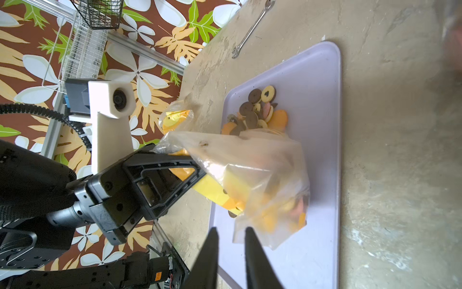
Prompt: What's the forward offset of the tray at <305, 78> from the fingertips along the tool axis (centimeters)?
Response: about 21.0 centimeters

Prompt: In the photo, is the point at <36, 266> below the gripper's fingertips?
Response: yes

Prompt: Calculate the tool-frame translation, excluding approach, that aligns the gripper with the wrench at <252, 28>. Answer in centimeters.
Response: right by 5.2 centimeters, up by 14.7 centimeters

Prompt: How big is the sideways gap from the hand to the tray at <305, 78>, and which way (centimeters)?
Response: right by 11.7 centimeters

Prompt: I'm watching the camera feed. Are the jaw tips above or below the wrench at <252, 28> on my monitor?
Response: below

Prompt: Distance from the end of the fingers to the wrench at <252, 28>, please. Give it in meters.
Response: about 0.440 meters

